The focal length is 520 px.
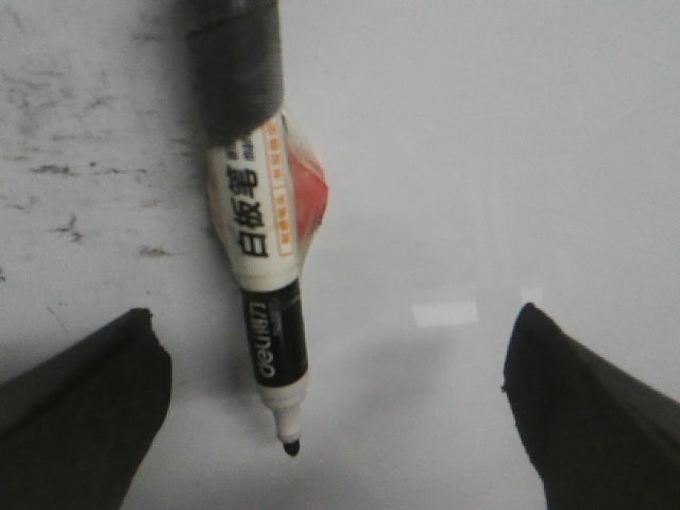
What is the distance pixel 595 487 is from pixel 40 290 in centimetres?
13.8

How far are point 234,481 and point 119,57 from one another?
0.147m

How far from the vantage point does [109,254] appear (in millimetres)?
142

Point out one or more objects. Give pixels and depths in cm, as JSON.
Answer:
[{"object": "marker", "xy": [267, 267], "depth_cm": 11.9}]

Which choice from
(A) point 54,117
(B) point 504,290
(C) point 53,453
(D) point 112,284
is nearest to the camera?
(C) point 53,453

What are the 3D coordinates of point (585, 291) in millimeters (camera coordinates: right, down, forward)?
(81, 20, 173)

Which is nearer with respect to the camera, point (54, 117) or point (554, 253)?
point (54, 117)

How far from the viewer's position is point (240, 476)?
18.8 cm

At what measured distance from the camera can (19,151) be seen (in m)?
0.128

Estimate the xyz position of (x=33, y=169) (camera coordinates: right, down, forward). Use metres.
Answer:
(-0.076, -0.015, 0.130)

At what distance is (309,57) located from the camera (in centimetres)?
13.0

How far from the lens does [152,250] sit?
0.144 m

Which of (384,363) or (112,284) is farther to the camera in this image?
(384,363)

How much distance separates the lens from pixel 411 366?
177mm

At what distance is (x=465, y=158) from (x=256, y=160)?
0.065m

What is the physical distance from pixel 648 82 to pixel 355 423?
14.1 centimetres

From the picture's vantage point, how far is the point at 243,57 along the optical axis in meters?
0.099

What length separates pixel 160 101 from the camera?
129 millimetres
